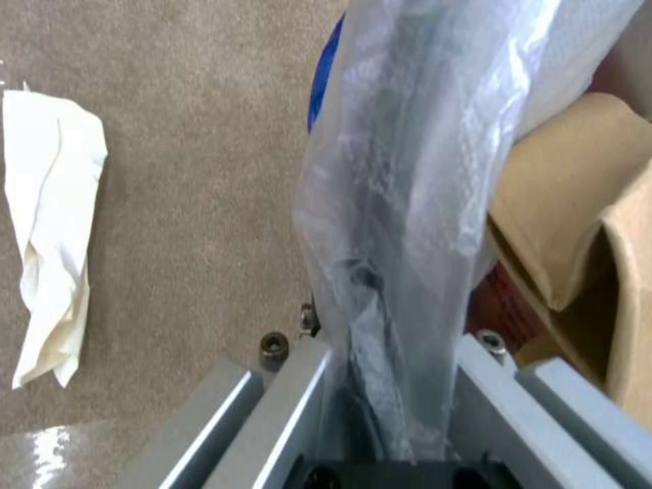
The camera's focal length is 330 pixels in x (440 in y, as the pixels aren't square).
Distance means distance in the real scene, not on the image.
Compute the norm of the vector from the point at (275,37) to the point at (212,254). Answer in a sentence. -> Measured point to point, the point at (275,37) and the point at (212,254) are 23.5cm apart.
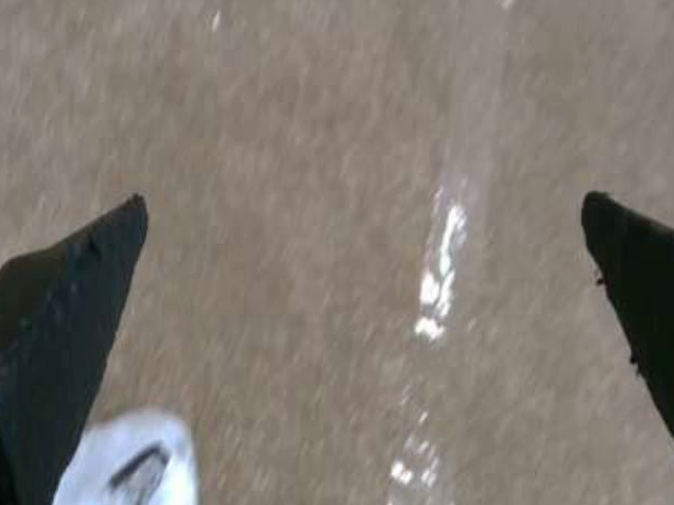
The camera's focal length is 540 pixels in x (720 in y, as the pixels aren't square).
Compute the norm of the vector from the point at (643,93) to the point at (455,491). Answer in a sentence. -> Measured point to point, the point at (643,93) and the point at (455,491) are 32.6cm apart.
